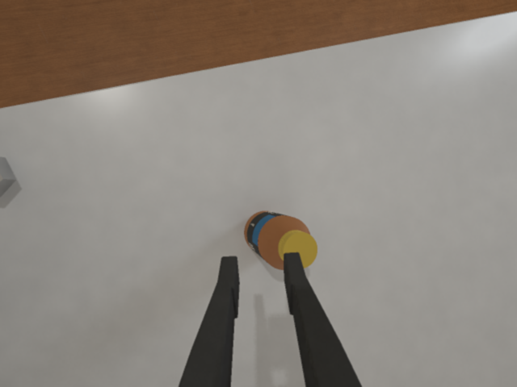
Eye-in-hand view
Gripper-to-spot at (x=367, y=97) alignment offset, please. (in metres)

right by 0.147, then up by 0.076

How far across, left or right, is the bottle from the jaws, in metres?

right by 0.019

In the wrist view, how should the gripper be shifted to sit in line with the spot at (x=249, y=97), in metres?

left by 0.006, then up by 0.078

